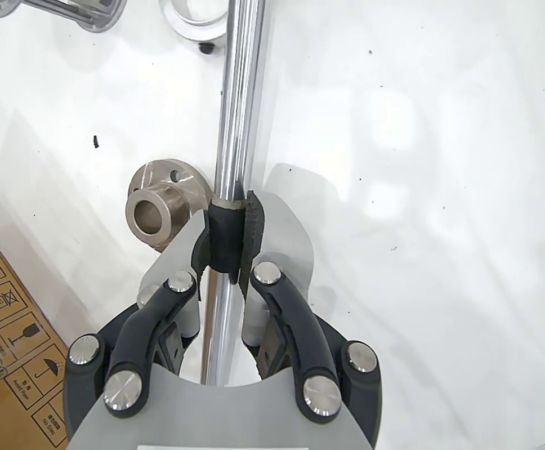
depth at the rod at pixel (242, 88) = 0.090 m
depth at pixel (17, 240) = 0.220 m
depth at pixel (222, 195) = 0.107 m
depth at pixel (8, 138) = 0.181 m
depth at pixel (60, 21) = 0.135 m
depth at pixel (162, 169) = 0.140 m
